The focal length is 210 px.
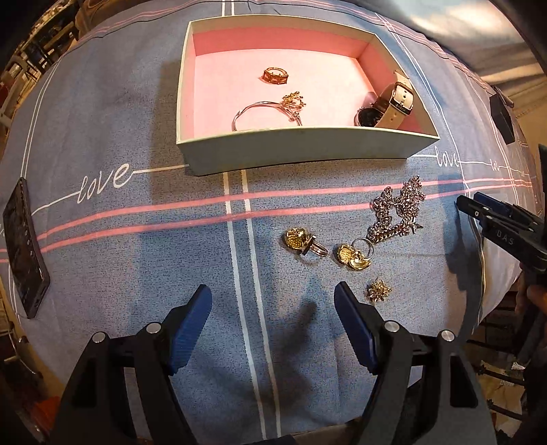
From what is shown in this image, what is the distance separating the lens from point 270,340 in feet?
0.43

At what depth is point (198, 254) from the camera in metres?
0.14

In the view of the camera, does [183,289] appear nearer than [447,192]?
Yes

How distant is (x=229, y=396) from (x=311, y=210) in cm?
15.5

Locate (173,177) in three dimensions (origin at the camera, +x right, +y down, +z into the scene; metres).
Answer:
(-0.073, -0.039, 0.138)

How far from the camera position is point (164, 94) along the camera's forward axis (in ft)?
0.46

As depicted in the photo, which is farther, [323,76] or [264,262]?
[323,76]

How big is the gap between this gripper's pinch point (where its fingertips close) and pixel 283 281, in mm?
12

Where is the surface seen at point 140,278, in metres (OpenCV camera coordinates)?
(-0.094, 0.034, 0.124)

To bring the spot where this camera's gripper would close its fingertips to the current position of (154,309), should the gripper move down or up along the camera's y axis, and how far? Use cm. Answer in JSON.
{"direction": "down", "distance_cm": 2.0}

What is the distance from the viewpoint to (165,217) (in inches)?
5.24

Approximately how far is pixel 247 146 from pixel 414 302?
18.7 cm

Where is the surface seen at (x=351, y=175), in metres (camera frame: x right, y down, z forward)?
(0.064, -0.045, 0.159)

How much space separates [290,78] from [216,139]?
0.409 feet

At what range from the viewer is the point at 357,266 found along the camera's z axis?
14.8 centimetres

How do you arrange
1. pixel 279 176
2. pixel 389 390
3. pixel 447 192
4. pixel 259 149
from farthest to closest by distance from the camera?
pixel 447 192 > pixel 279 176 > pixel 259 149 > pixel 389 390

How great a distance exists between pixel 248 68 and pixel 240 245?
0.547 feet

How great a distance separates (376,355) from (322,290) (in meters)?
0.08

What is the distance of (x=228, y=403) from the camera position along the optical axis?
0.12 m

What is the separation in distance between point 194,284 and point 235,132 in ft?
0.32

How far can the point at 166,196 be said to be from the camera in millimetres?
135

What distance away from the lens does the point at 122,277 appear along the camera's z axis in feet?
0.40

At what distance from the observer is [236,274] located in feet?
0.45

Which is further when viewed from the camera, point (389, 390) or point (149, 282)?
point (149, 282)

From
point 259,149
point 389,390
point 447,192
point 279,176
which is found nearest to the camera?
point 389,390

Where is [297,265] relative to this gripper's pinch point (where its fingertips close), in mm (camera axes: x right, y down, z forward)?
(17, -10, 14)

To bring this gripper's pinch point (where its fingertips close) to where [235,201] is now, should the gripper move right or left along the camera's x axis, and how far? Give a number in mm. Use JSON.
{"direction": "left", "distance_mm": 26}
